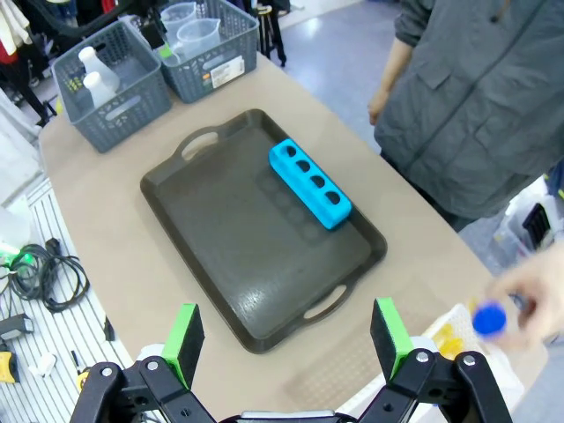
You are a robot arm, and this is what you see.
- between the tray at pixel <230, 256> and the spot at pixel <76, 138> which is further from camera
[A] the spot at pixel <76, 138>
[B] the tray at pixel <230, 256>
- A
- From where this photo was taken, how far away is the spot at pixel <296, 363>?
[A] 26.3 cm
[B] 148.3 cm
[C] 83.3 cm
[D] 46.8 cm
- D
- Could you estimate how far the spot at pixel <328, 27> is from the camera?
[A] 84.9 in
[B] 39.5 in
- A
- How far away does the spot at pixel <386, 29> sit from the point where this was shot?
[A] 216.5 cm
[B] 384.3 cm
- A
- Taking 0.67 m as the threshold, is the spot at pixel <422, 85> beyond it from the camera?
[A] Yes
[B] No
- B
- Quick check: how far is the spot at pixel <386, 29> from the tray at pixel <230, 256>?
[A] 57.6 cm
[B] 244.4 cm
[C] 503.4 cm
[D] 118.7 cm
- B
